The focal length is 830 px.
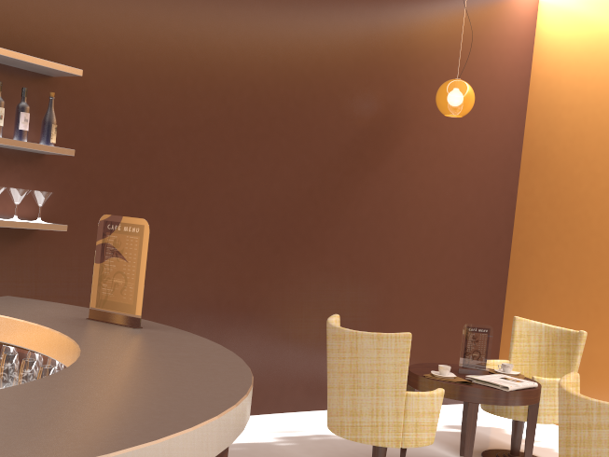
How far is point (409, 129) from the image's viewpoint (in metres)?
6.83

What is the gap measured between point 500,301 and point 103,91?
13.5ft

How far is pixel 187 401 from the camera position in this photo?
2.02 metres

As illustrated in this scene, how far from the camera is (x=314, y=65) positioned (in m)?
6.25

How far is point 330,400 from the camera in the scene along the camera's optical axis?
16.0 feet

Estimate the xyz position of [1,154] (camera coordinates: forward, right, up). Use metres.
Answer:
(4.58, -1.65, 0.40)

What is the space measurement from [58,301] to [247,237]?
1514 mm

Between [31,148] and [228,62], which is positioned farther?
[228,62]

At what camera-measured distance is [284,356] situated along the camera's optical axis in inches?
247

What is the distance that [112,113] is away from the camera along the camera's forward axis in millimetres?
5143

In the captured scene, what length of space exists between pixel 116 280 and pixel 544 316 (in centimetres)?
480

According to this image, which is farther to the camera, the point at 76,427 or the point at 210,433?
the point at 210,433

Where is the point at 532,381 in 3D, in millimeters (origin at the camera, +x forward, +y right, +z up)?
(5393, 1509, -1013)

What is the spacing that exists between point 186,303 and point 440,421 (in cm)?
263

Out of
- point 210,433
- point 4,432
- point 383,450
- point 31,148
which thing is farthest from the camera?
point 383,450

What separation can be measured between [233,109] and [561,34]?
3.19 m

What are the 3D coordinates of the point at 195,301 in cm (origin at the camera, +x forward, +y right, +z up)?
(573, -75, -51)

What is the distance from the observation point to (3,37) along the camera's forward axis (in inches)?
178

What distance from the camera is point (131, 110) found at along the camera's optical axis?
17.2ft

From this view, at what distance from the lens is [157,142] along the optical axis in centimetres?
541

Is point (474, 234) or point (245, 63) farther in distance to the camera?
point (474, 234)

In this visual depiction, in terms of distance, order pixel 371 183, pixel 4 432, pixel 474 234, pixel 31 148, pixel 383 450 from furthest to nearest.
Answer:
1. pixel 474 234
2. pixel 371 183
3. pixel 383 450
4. pixel 31 148
5. pixel 4 432

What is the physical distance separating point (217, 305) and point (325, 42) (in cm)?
214
